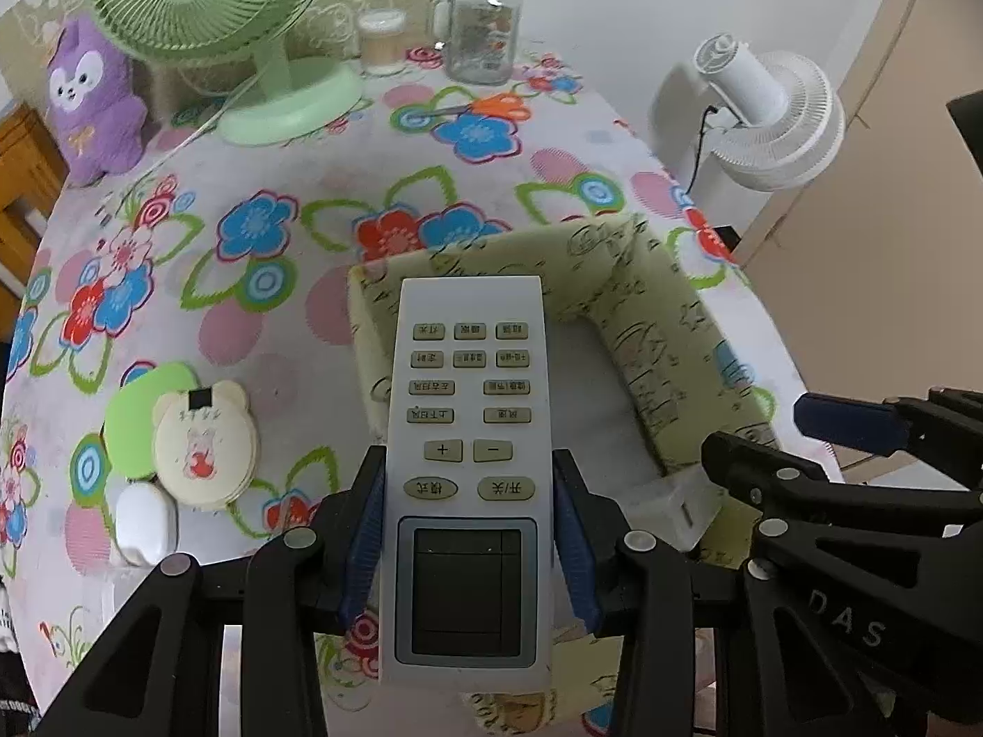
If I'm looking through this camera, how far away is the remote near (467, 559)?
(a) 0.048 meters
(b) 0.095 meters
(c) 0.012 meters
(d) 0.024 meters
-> b
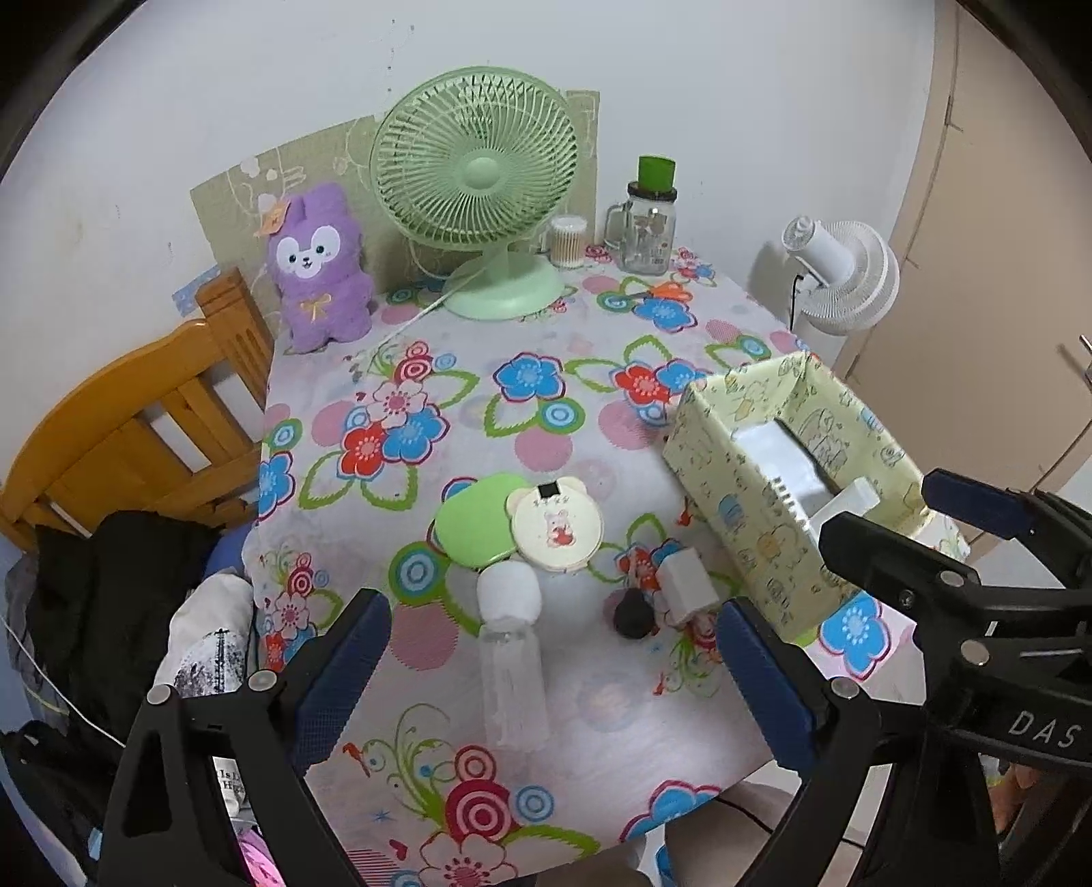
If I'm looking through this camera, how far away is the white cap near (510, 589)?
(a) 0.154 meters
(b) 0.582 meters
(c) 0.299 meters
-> c
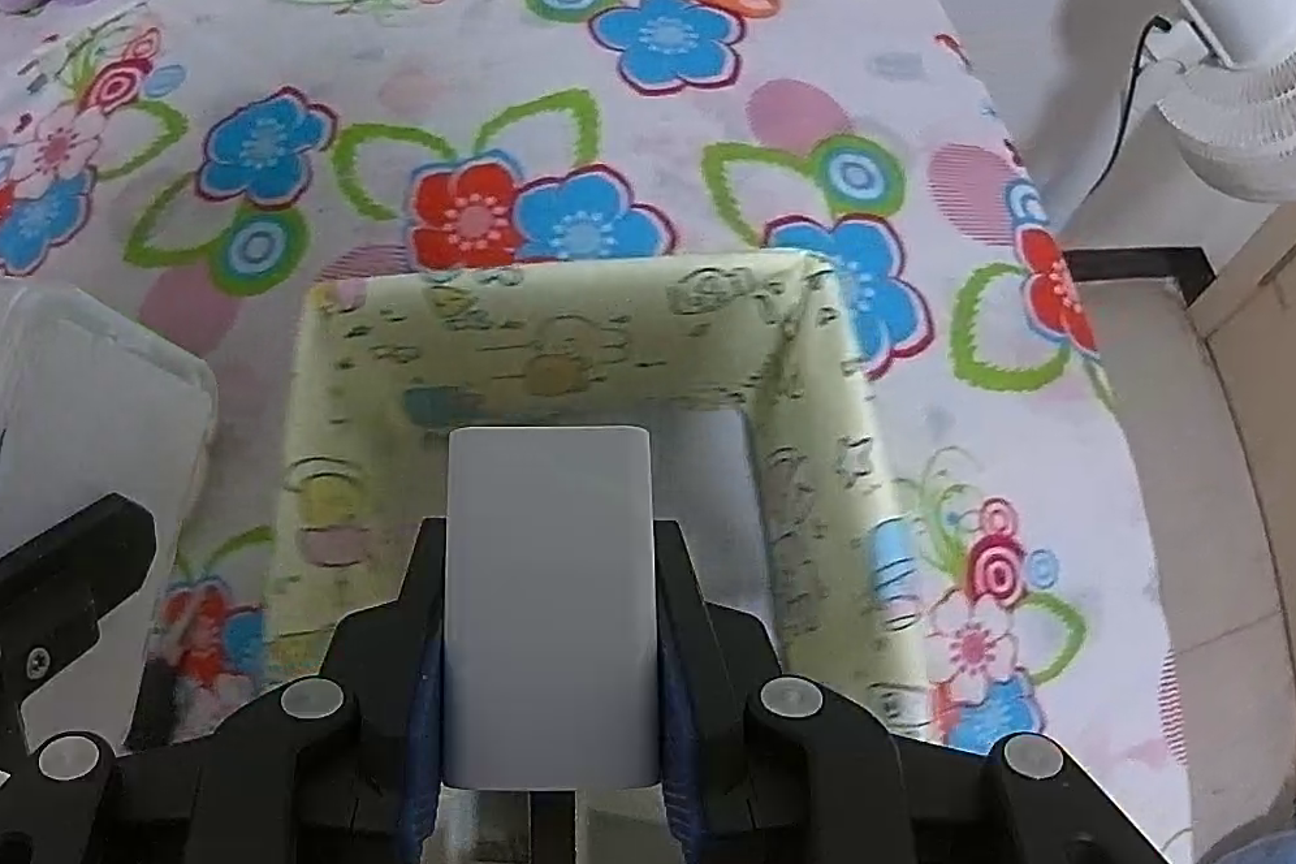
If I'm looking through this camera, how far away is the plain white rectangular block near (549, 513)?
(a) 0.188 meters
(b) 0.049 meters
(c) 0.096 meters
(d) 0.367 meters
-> c
